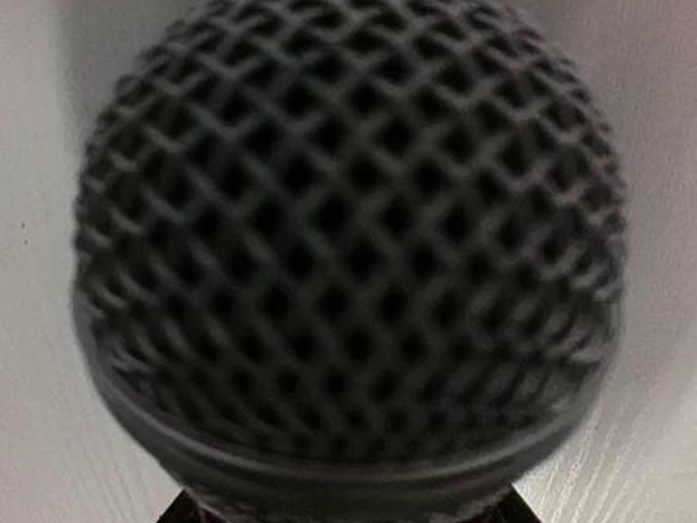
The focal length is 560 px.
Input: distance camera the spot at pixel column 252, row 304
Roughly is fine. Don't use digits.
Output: five centimetres
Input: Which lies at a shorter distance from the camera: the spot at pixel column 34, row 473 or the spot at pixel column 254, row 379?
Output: the spot at pixel column 254, row 379
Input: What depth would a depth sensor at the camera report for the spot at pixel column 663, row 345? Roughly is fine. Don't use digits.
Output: nine centimetres
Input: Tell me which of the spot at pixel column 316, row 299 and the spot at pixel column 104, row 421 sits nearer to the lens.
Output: the spot at pixel column 316, row 299
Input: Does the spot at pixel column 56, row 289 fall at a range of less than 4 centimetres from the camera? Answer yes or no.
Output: no
